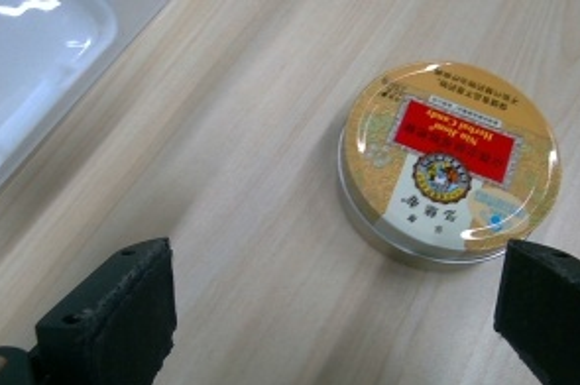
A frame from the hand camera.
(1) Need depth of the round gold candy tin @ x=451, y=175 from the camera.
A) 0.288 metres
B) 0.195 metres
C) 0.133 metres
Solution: C)
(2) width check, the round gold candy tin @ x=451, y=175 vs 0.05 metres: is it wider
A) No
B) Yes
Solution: B)
